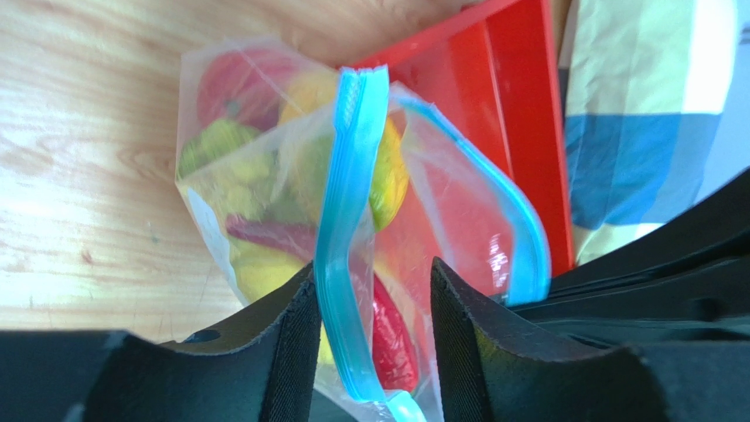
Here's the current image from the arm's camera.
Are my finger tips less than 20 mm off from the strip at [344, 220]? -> no
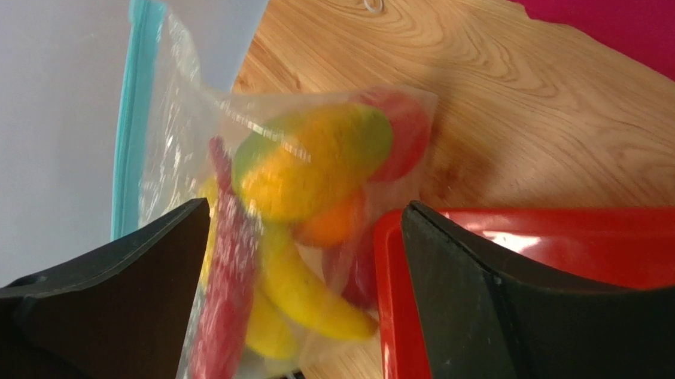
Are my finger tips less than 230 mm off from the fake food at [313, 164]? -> yes
